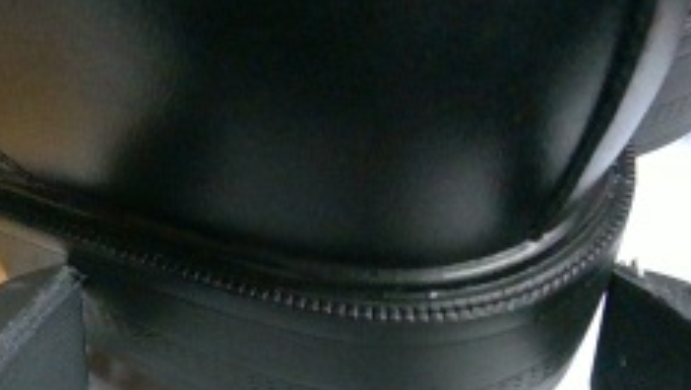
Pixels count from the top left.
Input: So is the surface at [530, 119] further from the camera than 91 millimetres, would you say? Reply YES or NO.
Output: NO.
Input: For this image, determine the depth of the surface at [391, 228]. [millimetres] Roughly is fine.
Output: Approx. 70 millimetres.
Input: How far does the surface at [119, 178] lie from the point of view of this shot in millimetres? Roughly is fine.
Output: Approx. 78 millimetres.
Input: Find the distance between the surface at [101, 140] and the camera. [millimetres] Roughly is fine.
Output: Approx. 75 millimetres.
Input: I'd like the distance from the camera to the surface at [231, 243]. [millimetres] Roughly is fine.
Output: Approx. 77 millimetres.
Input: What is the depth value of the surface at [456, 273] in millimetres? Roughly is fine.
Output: Approx. 74 millimetres.
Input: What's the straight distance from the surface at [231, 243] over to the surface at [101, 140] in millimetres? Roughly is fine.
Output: Approx. 20 millimetres.
